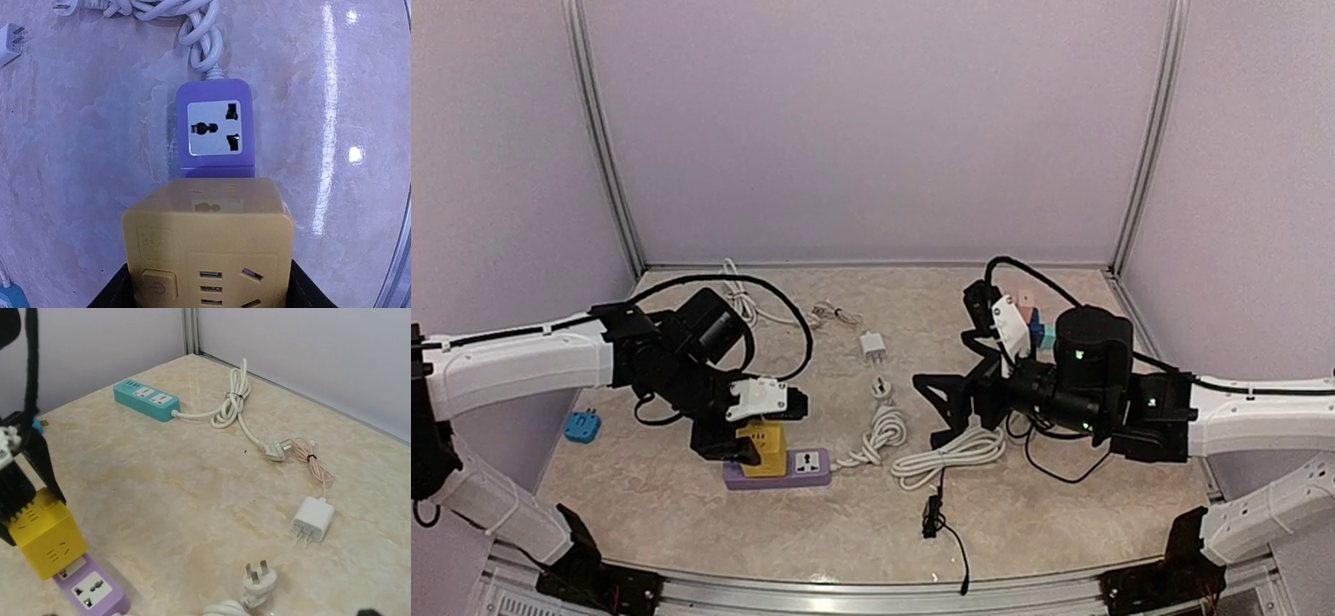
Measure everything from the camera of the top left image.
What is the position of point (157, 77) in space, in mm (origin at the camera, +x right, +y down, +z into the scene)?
(-38, -62, 185)

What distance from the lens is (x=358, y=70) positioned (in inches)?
6.28

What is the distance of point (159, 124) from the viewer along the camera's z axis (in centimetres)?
18.8

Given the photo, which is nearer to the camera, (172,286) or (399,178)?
(172,286)

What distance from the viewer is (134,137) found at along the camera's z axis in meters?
0.192

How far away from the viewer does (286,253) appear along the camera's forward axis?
0.233 feet

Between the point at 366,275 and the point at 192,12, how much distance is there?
26.9cm

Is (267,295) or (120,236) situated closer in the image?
(267,295)

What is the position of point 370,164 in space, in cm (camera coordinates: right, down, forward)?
(13.3, 0.8, 16.4)

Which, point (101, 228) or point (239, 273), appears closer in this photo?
point (239, 273)

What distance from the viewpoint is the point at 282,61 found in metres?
0.169

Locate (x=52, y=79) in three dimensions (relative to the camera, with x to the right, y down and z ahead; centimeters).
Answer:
(-15.4, -7.5, 20.2)

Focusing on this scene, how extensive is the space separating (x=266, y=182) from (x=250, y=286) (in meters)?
0.057

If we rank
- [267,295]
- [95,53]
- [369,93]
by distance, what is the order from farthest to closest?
[95,53] → [369,93] → [267,295]

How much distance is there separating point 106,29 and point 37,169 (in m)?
0.160

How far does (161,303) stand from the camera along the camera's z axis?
0.077m

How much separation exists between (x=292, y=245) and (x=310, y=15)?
17.9 cm

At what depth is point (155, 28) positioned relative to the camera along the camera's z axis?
0.598ft

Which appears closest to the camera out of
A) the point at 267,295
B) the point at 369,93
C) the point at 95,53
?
the point at 267,295

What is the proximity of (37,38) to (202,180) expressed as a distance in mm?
247

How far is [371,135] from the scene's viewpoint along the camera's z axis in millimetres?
162

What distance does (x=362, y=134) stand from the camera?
164mm

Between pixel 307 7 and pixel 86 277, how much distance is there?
1.098 ft
